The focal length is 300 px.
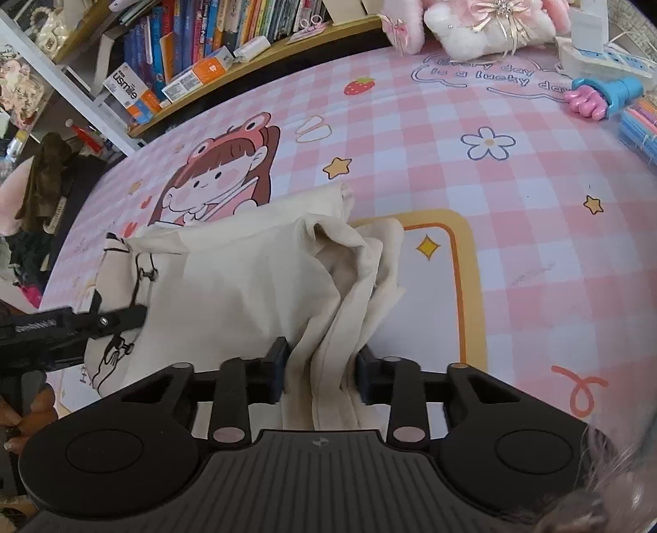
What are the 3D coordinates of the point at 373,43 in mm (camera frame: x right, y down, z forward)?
(86, -351, 367)

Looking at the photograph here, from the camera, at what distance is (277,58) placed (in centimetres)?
39.4

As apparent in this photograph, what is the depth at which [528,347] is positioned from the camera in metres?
0.127

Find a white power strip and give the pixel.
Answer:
(604, 57)

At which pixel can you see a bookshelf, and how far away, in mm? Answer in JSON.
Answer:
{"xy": [205, 41], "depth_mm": 415}

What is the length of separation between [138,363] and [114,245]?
9.3 centimetres

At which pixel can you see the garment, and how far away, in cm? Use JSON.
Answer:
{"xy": [246, 279], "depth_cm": 17.1}

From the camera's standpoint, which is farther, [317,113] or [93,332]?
[317,113]

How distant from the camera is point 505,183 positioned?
0.173 metres

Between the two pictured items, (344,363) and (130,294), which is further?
(130,294)

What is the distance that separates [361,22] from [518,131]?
298mm

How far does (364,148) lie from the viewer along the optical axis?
0.799ft

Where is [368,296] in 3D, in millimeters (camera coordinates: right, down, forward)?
(21, 10, 128)

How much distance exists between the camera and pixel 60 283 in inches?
18.67

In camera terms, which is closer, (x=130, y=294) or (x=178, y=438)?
(x=178, y=438)

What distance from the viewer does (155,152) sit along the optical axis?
496 mm

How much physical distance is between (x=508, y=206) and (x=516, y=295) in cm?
6.1

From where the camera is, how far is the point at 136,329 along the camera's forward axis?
0.644 ft

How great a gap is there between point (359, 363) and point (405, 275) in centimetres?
8.5

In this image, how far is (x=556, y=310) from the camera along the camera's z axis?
12.7 centimetres

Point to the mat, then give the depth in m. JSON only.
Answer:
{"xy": [492, 184], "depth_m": 0.177}
